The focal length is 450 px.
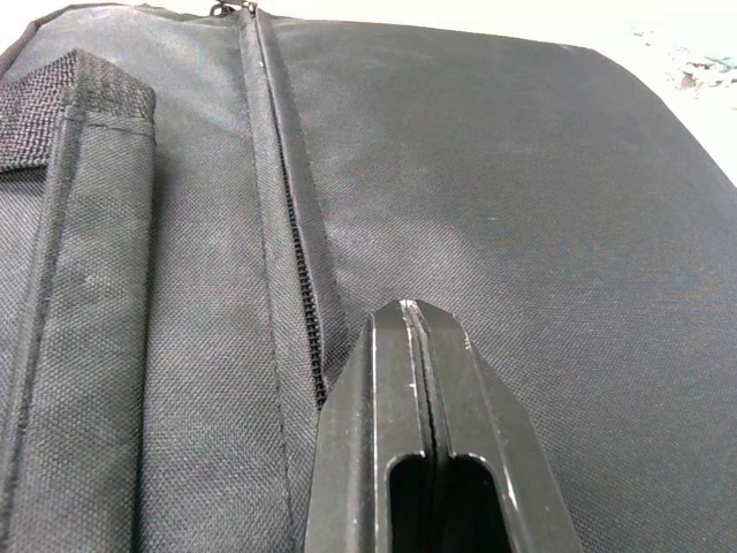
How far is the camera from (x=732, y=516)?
9.5 centimetres

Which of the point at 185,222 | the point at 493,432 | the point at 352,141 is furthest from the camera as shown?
the point at 352,141

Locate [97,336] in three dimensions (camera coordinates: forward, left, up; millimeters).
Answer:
(94, 56, -13)

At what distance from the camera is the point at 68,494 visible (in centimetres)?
7.7

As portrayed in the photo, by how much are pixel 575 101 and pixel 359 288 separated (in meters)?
0.176

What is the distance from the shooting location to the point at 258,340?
107 mm

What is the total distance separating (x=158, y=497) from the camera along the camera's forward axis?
0.275 ft

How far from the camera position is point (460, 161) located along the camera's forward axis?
16.6 centimetres

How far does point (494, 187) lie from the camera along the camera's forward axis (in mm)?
158

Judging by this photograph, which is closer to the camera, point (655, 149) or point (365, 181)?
point (365, 181)

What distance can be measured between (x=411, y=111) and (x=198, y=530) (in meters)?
0.164

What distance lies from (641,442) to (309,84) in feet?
0.564

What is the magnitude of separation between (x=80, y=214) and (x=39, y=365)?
4.1 cm

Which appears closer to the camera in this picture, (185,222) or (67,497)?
(67,497)

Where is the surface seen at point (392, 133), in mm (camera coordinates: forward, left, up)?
(174, -10, 55)

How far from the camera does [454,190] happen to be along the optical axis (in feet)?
0.502

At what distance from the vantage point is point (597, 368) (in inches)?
4.50

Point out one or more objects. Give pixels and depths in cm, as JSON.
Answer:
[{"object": "black handle strap", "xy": [70, 127], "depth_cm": 12.5}]
